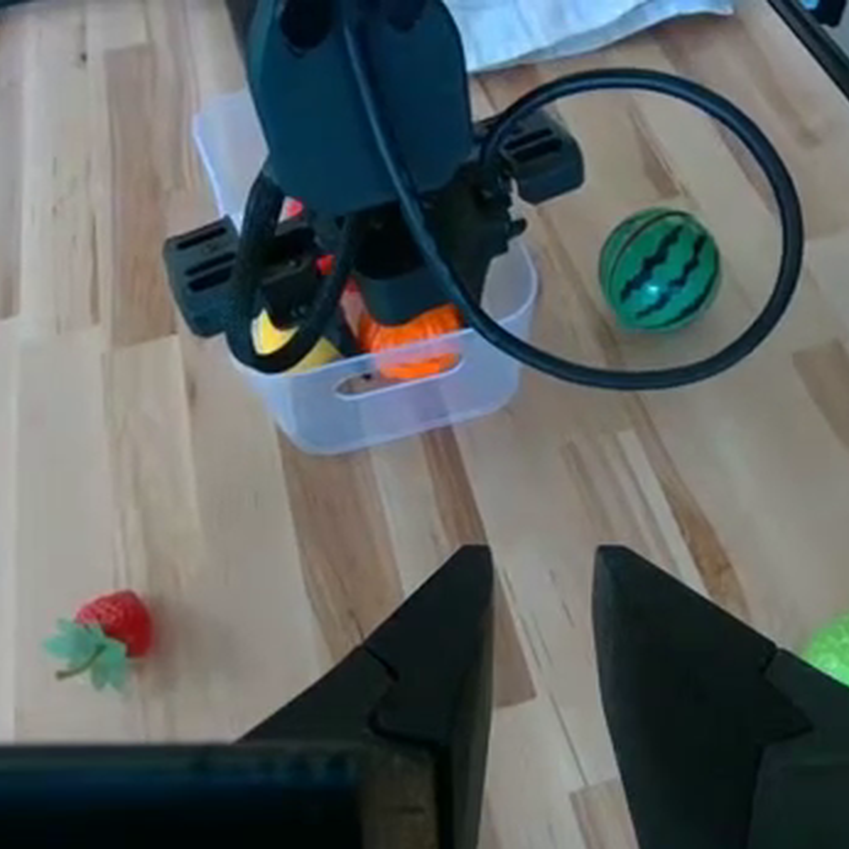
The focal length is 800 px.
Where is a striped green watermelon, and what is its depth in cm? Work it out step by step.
Location: (661, 253)
Opposite edges: (599, 269), (720, 269)
Size in pixels = 720 - 599 = 121 px
Physical size ~ 6.0 cm
Distance = focal length * physical size / size in pixels = 800 * 6.0 / 121 = 39.7 cm
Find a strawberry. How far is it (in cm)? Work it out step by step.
Location: (99, 639)
Opposite edges: (80, 608), (126, 678)
Size in pixels = sqrt((126 - 80)**2 + (678 - 608)**2) = 84 px
Physical size ~ 3.6 cm
Distance = focal length * physical size / size in pixels = 800 * 3.6 / 84 = 34.3 cm
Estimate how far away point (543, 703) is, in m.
0.339
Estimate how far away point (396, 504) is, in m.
0.389
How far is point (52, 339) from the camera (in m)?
0.451
